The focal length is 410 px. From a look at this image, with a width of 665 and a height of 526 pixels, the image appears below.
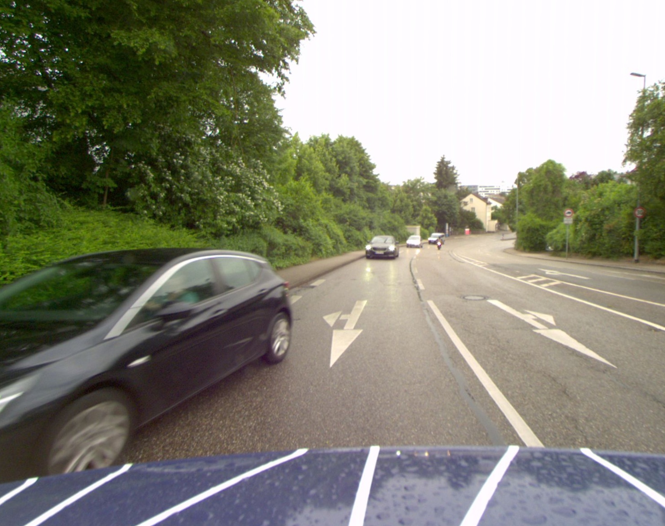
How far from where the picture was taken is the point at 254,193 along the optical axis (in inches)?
568

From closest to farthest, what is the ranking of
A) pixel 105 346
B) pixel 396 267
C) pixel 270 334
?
1. pixel 105 346
2. pixel 270 334
3. pixel 396 267

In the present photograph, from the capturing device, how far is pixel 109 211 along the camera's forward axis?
1280 centimetres

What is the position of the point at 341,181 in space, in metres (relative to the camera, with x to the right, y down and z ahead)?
(1.28, -9.15, 45.76)

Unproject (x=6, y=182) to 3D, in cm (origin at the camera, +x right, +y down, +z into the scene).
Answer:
(-472, -120, 653)

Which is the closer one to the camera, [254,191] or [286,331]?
[286,331]

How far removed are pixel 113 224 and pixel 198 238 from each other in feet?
7.26

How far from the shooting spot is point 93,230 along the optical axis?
9211mm

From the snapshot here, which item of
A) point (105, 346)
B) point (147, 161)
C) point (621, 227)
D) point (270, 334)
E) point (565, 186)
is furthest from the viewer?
point (565, 186)

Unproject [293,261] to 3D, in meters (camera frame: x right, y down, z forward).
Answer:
(-1.57, -0.07, 18.19)

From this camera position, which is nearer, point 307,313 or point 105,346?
point 105,346

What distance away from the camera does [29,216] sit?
312 inches

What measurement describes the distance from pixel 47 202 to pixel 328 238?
1700 centimetres

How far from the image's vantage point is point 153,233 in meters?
10.9

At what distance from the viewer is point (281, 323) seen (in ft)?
18.0

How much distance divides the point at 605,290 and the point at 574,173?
1971 inches

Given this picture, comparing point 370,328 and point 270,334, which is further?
point 370,328

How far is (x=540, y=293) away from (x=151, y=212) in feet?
35.9

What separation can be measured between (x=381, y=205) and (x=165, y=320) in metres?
62.1

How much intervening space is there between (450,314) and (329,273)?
8354 mm

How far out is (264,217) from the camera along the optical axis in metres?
14.8

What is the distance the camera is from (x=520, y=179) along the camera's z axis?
216 ft

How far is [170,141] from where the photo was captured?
40.3 feet
